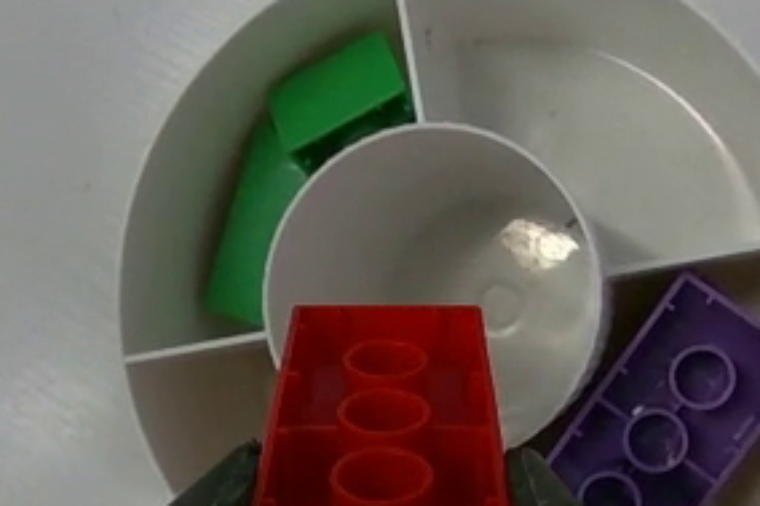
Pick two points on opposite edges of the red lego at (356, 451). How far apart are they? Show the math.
Physical size ≈ 3.1 cm
Edge pixels: (263, 451), (501, 451)
Size in pixels = 501 − 263 = 238 px
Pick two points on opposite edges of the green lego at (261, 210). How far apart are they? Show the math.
Physical size ≈ 4.2 cm
Edge pixels: (230, 315), (281, 148)
Size in pixels = √((281 − 230)² + (315 − 148)²) = 175 px
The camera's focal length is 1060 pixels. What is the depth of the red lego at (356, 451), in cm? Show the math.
Distance = focal length × physical size ÷ size in pixels = 1060 × 3.1 ÷ 238 = 13.8 cm
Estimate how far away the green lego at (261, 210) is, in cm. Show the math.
Distance = focal length × physical size ÷ size in pixels = 1060 × 4.2 ÷ 175 = 25.4 cm
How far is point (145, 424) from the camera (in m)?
0.226
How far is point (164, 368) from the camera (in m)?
0.229
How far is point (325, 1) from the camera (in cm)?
22.5
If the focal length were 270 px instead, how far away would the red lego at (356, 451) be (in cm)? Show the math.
Distance = focal length × physical size ÷ size in pixels = 270 × 3.1 ÷ 238 = 3.5 cm
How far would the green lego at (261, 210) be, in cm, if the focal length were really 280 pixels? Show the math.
Distance = focal length × physical size ÷ size in pixels = 280 × 4.2 ÷ 175 = 6.7 cm
